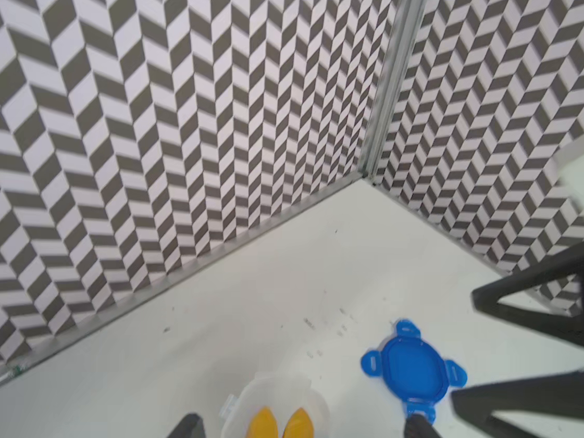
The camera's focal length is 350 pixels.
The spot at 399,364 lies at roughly 43.3 cm from the camera.
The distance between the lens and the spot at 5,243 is 34.1 cm.
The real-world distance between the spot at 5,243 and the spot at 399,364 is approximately 44.9 cm.
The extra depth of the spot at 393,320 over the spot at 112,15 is 17.8 cm.
